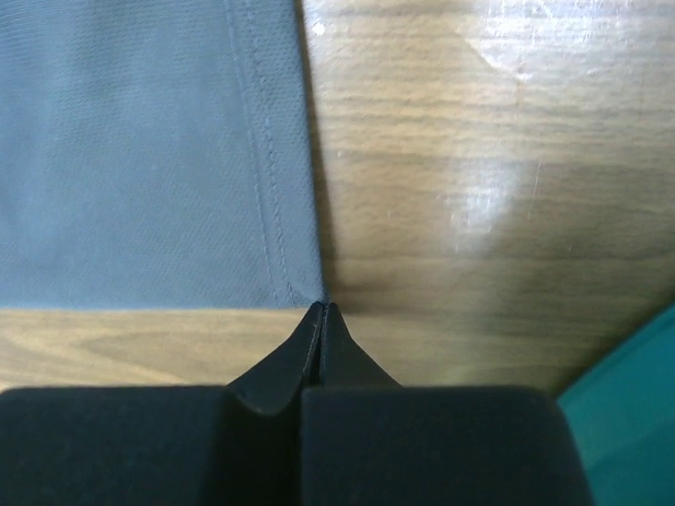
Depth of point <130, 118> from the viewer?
approx. 13.3 cm
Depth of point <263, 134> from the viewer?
approx. 12.9 cm
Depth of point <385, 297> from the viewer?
approx. 15.0 cm
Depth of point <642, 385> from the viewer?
approx. 11.3 cm
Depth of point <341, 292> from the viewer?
approx. 15.2 cm
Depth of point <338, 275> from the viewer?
approx. 14.9 cm
